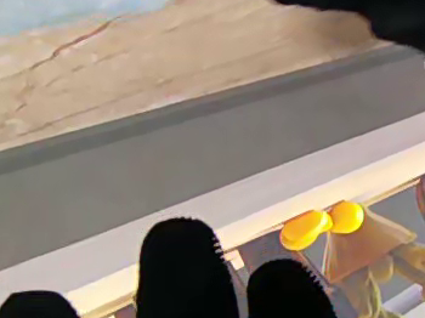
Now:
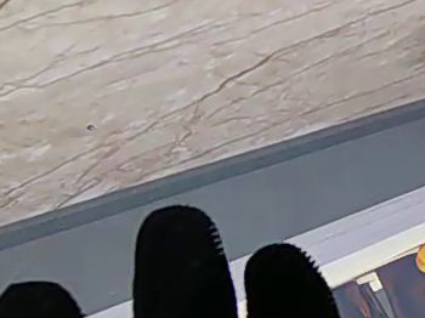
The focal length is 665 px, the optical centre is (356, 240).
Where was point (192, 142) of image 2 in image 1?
[29, 114]
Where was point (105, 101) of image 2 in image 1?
out of view
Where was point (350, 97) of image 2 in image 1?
[207, 69]
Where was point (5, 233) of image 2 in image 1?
out of view
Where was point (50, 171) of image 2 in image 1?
out of view
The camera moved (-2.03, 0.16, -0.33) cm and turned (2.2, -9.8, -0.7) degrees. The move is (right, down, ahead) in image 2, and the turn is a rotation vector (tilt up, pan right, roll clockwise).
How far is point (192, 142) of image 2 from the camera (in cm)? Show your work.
In image 1: (29, 114)
Lens distortion: small
Without the rotation = (29, 114) rotated by (-2.2, 9.8, 0.7) degrees = (163, 145)
Parallax in x = 163 - 192 = -29 px
Pixels from centre = 163 - 356 = -193 px
Depth = (focal length · move right - pixels from centre · move ahead) / parallax = (665 · (-2.03) - (-193) · (-0.33)) / (-29) = (-1349.95 - 63.69) / (-29) = -1413.64 / (-29) = 48.7 cm
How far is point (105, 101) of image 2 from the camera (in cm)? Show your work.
In image 1: out of view, so can't triangulate
Depth ≈ 34.9 cm
